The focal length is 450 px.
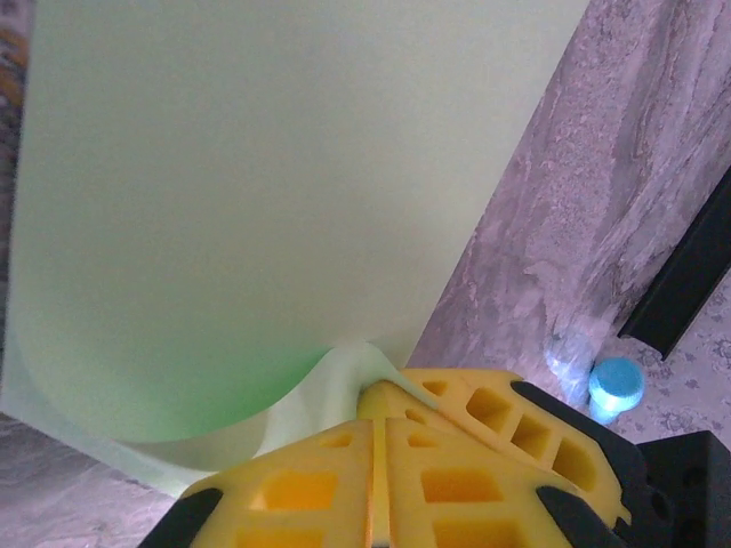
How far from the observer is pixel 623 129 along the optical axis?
0.164 m

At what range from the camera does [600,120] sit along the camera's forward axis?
0.146 m

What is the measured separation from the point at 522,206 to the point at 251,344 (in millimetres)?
93

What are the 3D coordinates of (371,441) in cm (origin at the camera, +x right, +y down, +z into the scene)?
(0.0, 2.9, 7.9)

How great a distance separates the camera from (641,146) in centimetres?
18.9

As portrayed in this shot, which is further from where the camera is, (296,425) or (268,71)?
(296,425)

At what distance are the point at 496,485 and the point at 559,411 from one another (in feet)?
0.207

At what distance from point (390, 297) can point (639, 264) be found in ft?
0.928

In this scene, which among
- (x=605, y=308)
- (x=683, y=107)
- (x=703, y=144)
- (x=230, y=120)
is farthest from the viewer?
(x=605, y=308)

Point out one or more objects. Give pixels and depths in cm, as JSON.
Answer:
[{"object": "paper", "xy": [263, 183], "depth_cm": 6.9}]

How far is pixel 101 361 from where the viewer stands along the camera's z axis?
0.211 ft

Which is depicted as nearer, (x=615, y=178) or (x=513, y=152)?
(x=513, y=152)

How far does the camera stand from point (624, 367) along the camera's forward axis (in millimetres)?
388

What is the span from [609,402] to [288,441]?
379 mm

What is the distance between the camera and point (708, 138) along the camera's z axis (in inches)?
10.73

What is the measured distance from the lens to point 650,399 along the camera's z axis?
1.929 feet

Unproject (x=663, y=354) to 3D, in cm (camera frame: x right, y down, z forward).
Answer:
(26.4, 7.2, 40.2)

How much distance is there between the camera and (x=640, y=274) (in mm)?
344
